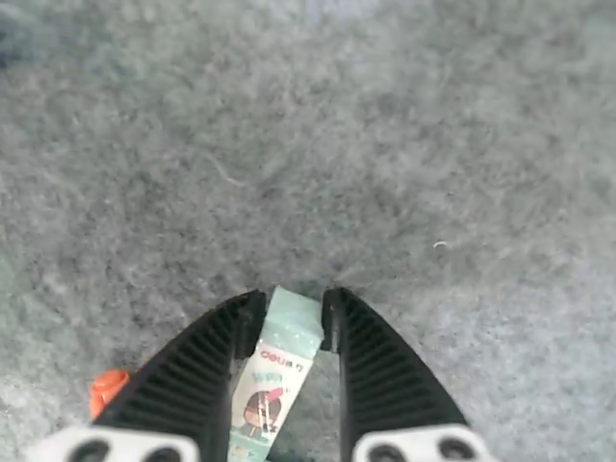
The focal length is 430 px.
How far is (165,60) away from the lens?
0.12 meters

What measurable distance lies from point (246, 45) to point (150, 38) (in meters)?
0.03

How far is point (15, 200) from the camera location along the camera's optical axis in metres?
0.14

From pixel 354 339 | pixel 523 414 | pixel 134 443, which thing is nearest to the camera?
pixel 134 443

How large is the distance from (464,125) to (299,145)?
1.69 inches

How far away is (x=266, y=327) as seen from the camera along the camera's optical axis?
4.60 inches

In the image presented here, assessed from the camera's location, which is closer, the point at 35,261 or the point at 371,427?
the point at 371,427

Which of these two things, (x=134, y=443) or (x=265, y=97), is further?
(x=265, y=97)

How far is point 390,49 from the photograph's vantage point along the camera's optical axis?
0.11 meters

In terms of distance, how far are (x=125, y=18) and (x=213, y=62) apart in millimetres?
27

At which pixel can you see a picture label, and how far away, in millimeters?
[280,371], 121 millimeters

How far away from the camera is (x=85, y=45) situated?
121 mm

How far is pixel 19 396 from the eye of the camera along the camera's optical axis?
0.16 metres

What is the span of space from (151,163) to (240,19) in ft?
0.15

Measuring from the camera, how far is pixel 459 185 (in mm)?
114

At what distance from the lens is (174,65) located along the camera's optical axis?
4.67 inches

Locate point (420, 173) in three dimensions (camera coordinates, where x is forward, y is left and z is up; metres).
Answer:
(0.115, -0.027, 0.015)

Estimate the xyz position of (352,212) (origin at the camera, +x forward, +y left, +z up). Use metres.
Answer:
(0.120, -0.010, 0.005)
